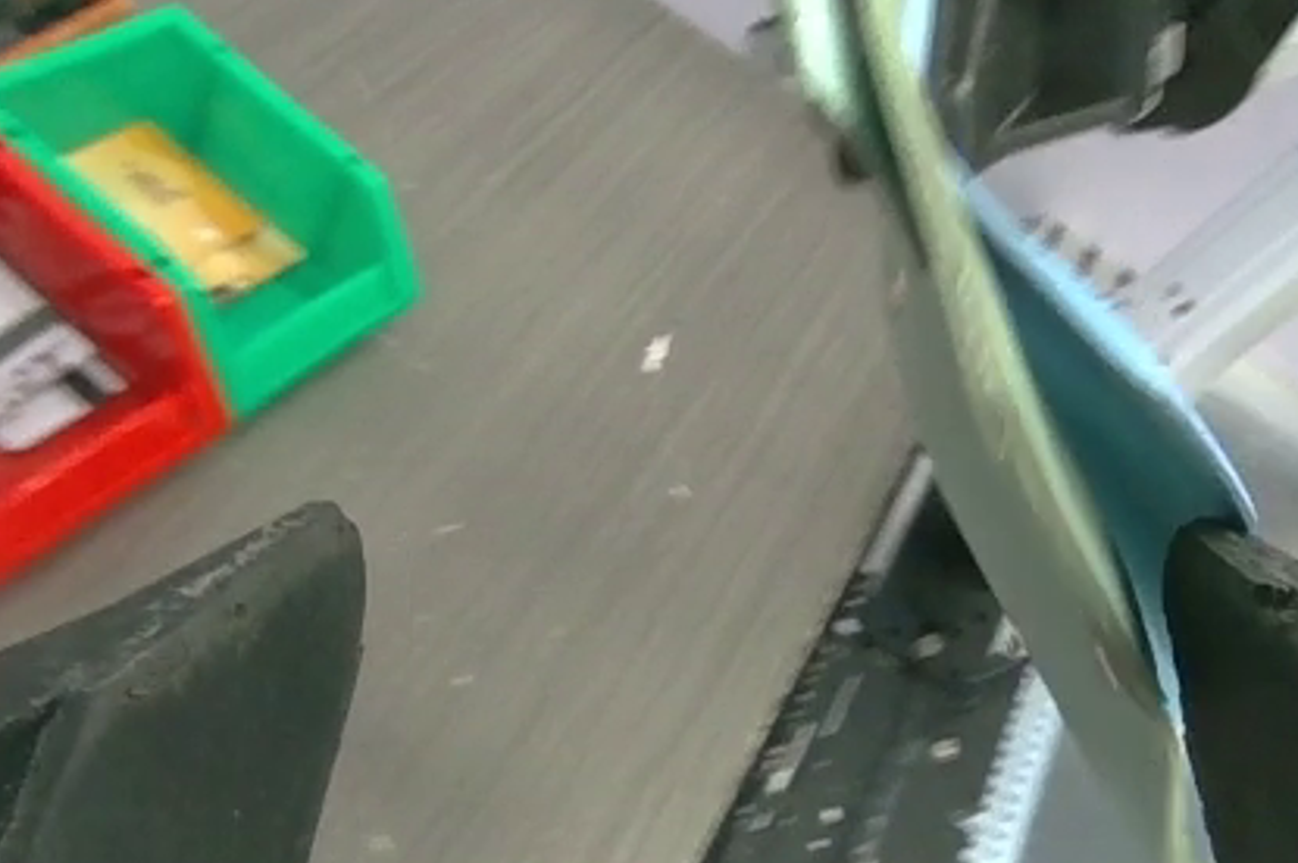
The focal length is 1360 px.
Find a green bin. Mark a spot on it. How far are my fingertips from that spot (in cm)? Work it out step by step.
Where the fingertips would meet: pixel (758, 530), depth ≈ 14.9 cm
Green bin: pixel (151, 70), depth ≈ 65.6 cm
Ahead = object depth - fingertip depth = 65.6 - 14.9 = 50.7 cm
Right of the fingertips ≈ -30.4 cm
Down from the fingertips ≈ -16.3 cm
Distance = √(ahead² + right² + down²) = √(50.7² + (-30.4)² + (-16.3)²) = 61.3 cm
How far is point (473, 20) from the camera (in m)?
0.861
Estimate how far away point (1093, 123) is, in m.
0.233
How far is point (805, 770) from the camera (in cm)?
63.0
